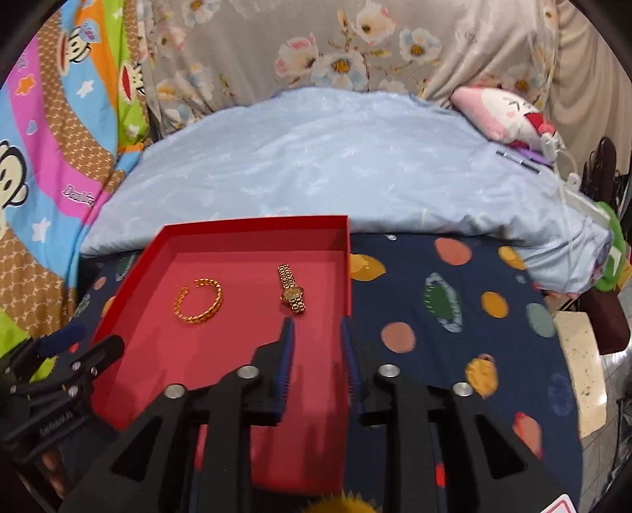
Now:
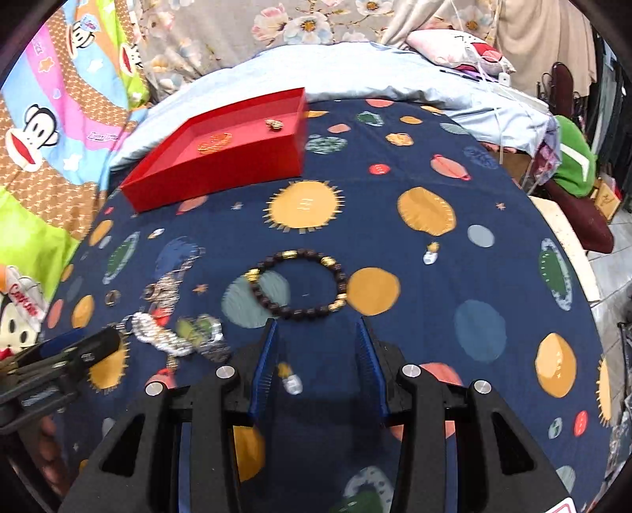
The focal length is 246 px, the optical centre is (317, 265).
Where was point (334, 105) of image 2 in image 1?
[389, 248]
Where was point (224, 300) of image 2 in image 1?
out of view
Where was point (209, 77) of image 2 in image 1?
[220, 117]
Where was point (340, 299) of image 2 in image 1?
out of view
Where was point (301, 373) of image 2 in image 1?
out of view
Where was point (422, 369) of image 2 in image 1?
on the gripper
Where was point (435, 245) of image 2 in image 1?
out of view
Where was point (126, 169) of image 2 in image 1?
[96, 260]
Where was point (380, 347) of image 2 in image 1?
on the gripper
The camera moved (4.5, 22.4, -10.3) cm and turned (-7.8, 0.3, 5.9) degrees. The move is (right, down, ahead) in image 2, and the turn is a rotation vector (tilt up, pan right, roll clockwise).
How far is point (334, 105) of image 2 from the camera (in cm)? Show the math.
Match in image 1: (389, 248)
Lens distortion: too large to triangulate
Depth ≈ 37.1 cm
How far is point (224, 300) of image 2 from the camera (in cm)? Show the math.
Match in image 1: out of view, so can't triangulate
Depth ≈ 17.0 cm
